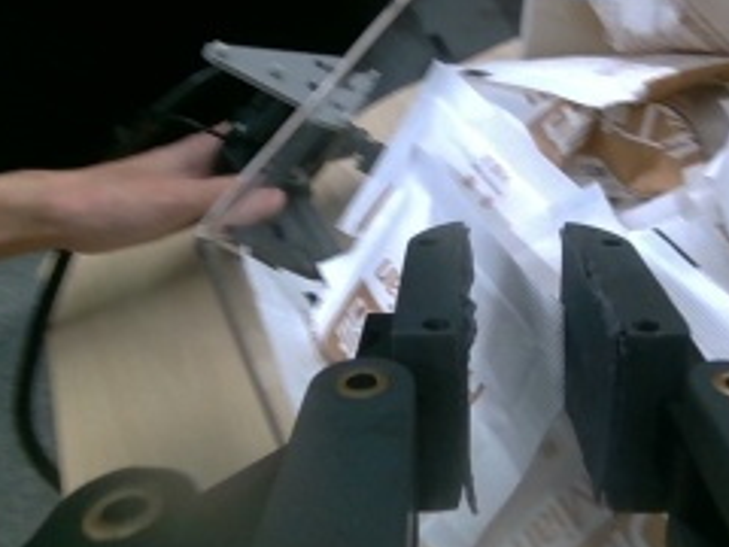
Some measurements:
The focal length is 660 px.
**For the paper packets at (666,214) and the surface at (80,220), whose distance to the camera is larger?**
The more distant is the surface at (80,220).

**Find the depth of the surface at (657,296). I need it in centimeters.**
About 7.5 centimeters.

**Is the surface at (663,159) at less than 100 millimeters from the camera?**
No.

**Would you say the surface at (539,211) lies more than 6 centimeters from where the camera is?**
Yes.

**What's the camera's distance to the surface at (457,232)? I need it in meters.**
0.100 meters, roughly.

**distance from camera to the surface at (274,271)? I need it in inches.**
Roughly 6.7 inches from the viewpoint.

